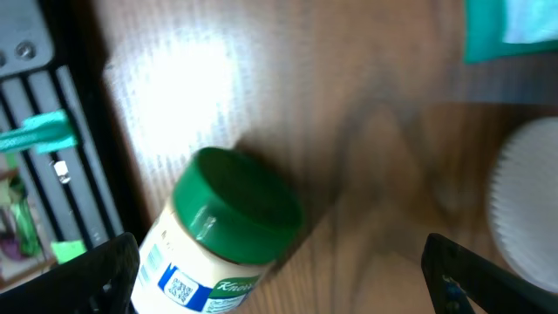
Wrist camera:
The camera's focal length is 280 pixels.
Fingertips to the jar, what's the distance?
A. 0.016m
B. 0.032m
B

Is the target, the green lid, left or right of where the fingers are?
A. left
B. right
A

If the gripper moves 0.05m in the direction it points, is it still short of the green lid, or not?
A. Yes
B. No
B

